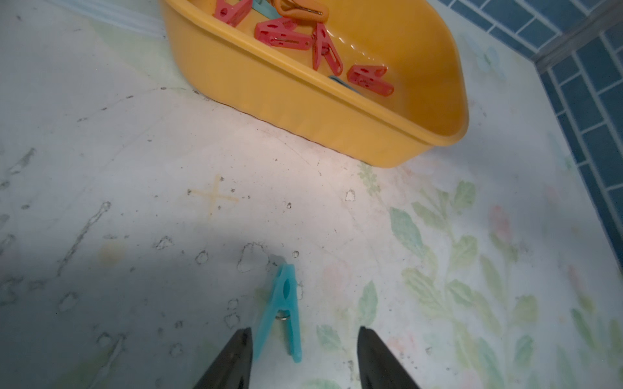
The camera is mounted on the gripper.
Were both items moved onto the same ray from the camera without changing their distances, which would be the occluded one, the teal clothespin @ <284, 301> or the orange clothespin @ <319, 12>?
The orange clothespin.

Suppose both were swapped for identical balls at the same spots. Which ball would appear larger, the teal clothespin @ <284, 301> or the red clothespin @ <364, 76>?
The teal clothespin.

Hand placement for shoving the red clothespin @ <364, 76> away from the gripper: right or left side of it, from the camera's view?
Left.

